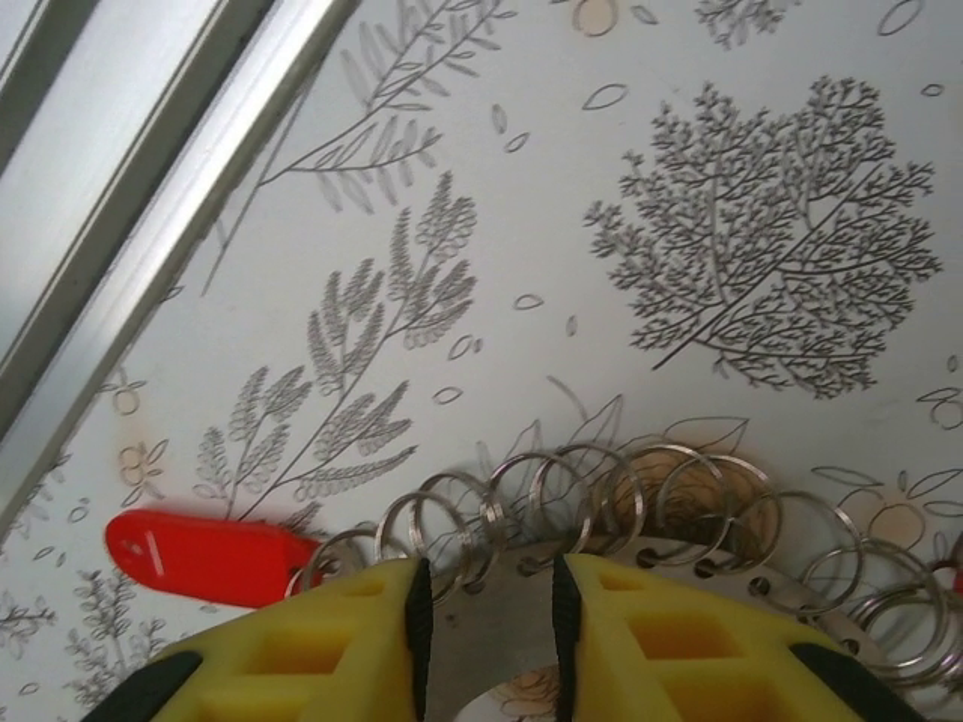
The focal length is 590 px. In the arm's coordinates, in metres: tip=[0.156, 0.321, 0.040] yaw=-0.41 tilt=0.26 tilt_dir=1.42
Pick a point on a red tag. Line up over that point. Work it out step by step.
Red tag: at (221, 563)
Going straight down, the gripper lands at: (501, 505)
Gap right in the picture ~ -0.061 m
Gap up in the picture ~ -0.013 m
Picture right, in the arm's axes = (cos(yaw), sin(yaw)) = (cos(-0.41), sin(-0.41)) = (0.917, -0.399)
Picture up, in the arm's axes = (-sin(yaw), cos(yaw)) = (0.399, 0.917)
Move = gap right * picture right + gap up * picture up = -0.061 * (0.917, -0.399) + (-0.013) * (0.399, 0.917) = (-0.061, 0.012) m
Target = tip + move = (0.156, 0.321) + (-0.061, 0.012) = (0.095, 0.333) m
Distance to move = sqrt((-0.061)**2 + 0.012**2) = 0.062 m
Lined up before moving (within 0.02 m)? 0.062 >= 0.02, so no
